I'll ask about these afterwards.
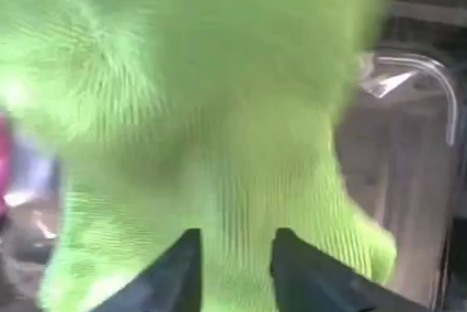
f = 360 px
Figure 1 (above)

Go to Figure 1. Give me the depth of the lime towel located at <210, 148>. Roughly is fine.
approximately 13 centimetres
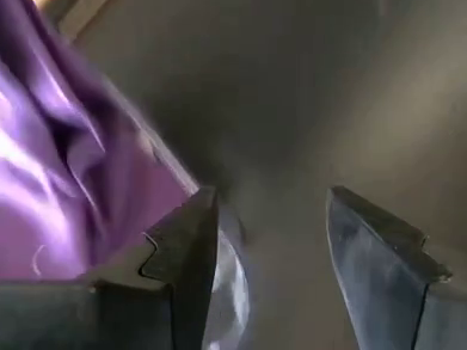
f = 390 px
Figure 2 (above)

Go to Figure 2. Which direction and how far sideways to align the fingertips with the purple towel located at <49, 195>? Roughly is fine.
left: 10 centimetres
